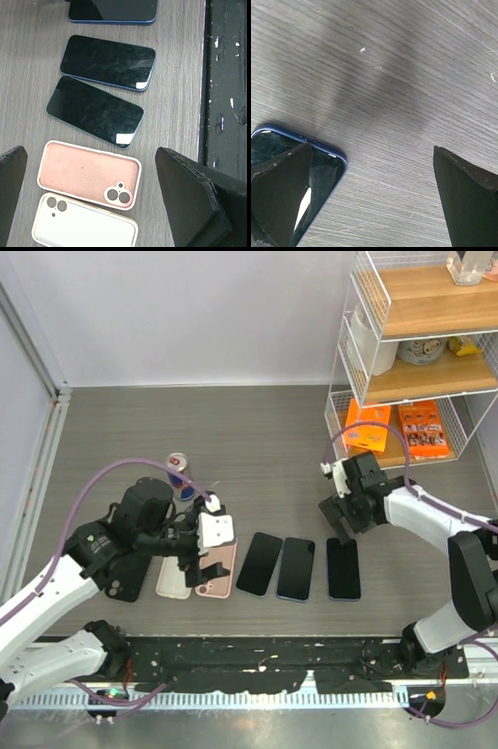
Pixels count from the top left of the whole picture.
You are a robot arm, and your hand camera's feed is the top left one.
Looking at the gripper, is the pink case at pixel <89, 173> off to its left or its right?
Left.
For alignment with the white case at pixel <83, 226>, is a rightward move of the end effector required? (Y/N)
N.
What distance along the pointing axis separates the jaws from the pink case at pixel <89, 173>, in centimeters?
Roughly 7.7cm.
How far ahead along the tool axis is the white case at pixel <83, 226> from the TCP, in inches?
Roughly 0.5in.
